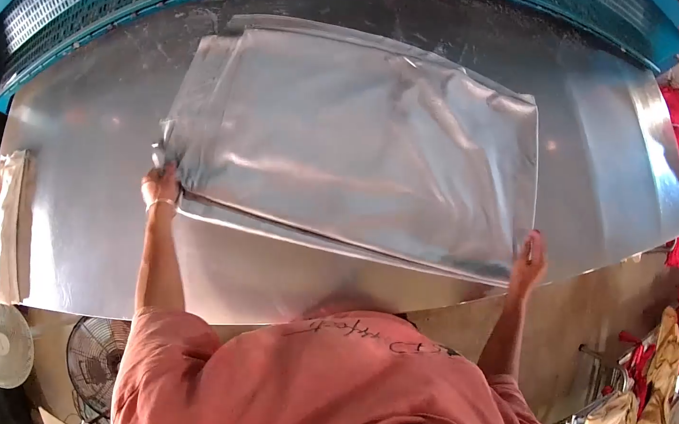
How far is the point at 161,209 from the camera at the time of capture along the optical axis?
16.30 inches

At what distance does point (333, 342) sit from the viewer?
0.25m

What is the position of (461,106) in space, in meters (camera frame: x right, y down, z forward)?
(0.254, -0.219, 0.545)

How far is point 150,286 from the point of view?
32.4 centimetres

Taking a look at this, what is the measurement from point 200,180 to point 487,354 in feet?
1.94

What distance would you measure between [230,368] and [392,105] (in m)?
0.51

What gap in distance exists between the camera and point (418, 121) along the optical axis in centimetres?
53.8

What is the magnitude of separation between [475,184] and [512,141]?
151 millimetres

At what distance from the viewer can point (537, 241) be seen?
456mm

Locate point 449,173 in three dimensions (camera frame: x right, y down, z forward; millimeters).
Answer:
(210, -75, 529)

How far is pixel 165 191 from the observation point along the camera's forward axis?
1.457ft

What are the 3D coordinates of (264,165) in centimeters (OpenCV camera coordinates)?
(-13.5, -8.4, 51.3)

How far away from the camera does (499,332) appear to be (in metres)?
0.41

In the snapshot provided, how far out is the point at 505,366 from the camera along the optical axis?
14.25 inches

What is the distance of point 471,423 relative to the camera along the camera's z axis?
0.18 m
